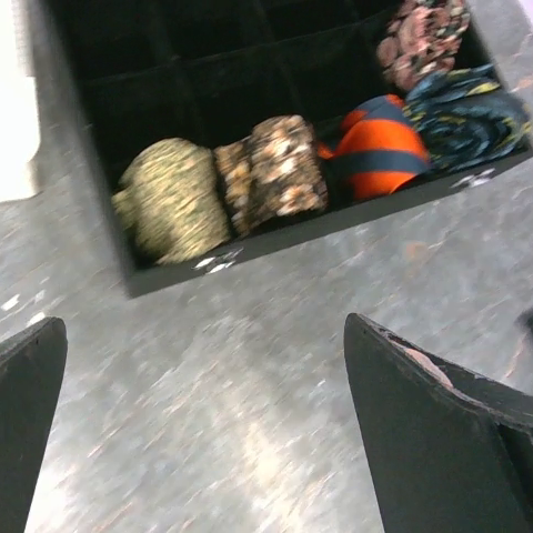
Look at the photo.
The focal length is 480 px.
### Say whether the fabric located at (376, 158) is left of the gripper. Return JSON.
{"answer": false}

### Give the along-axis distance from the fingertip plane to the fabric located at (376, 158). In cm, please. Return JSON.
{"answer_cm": 21.4}

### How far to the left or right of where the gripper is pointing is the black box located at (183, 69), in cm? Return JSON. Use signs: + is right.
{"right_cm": -1.7}

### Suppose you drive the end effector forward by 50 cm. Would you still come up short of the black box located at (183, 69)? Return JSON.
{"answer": false}

